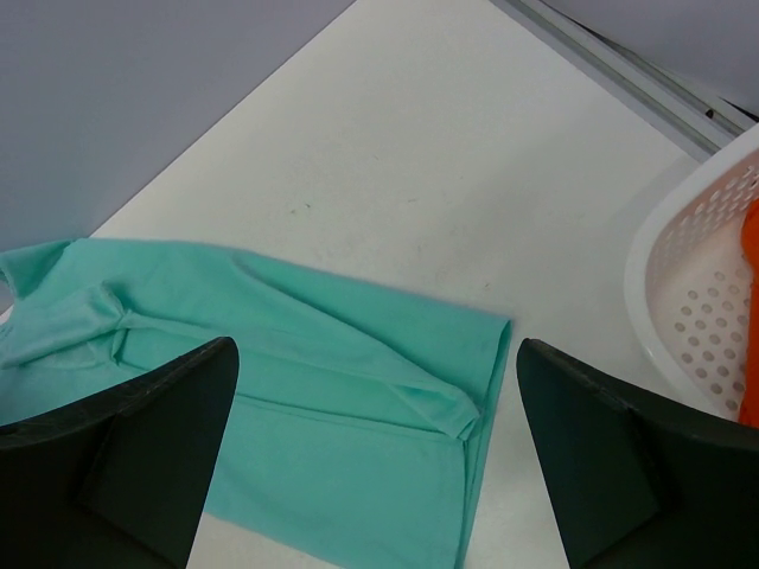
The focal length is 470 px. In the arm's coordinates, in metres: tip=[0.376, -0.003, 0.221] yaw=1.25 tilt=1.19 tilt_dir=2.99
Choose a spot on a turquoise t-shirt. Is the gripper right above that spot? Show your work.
Turquoise t-shirt: at (351, 456)
Where the gripper would land: (481, 386)
Offset right in the image: about -0.104 m
Offset up in the image: about -0.051 m
Image right, in the arm's axes = (cos(yaw), sin(yaw)) = (cos(1.25), sin(1.25)) = (0.315, 0.949)
Image up, in the arm's axes = (-sin(yaw), cos(yaw)) = (-0.949, 0.315)
Move = offset right * image right + offset up * image up = -0.104 * (0.315, 0.949) + (-0.051) * (-0.949, 0.315) = (0.016, -0.115) m
Target = tip + move = (0.376, -0.003) + (0.016, -0.115) = (0.392, -0.118) m
Length of the move = sqrt(0.016^2 + (-0.115)^2) = 0.116 m
Lined up (within 0.02 m)? 0.116 >= 0.02, so no
